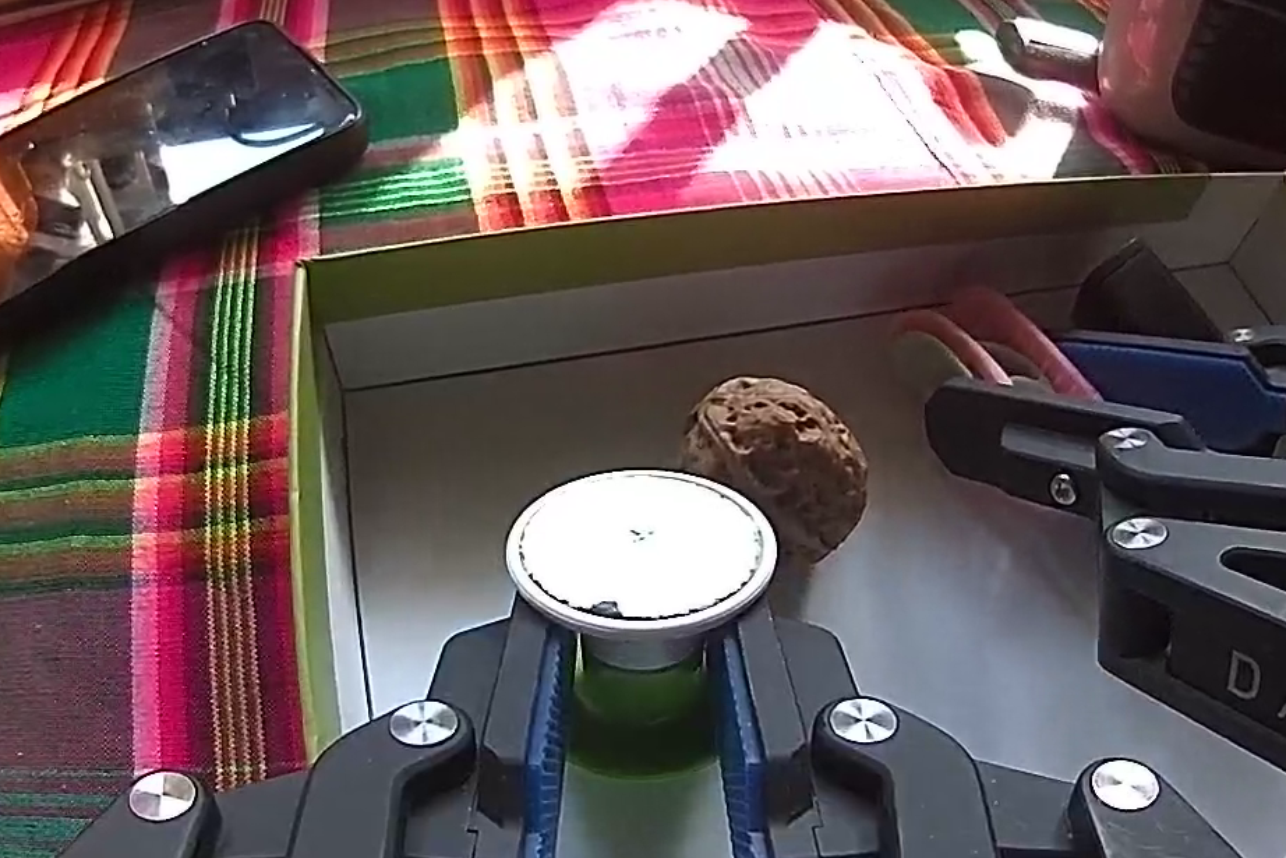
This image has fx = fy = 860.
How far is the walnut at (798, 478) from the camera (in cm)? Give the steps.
Actual size ≈ 3.2 cm
Edges: (709, 391), (853, 531)
Apparent size = sqrt((853 - 709)^2 + (531 - 391)^2) = 201 px
Distance = focal length * actual size / apparent size = 860 * 3.2 / 201 = 13.7 cm
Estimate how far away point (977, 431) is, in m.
0.143
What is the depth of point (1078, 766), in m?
0.121
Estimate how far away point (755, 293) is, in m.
0.163
